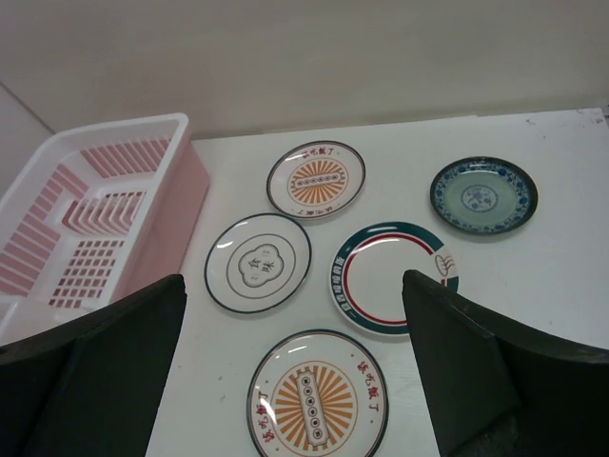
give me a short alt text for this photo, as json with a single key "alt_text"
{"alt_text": "patterned plates on a white surface beside a pale pink basket, with dark gripper fingers in the foreground"}

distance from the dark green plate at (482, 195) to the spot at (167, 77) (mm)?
607 millimetres

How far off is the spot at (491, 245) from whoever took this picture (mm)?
534 millimetres

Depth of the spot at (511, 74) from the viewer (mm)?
612 millimetres

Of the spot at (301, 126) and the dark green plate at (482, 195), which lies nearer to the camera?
the dark green plate at (482, 195)

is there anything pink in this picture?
yes, there's a pale pink slotted basket on the left.

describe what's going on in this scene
several round plates with different patterns are spread out on a white surface against a plain wall, with a pale pink slotted basket on the left. two dark gripper fingers reach in from the bottom of the view, and the right one overlaps a green-rimmed plate.

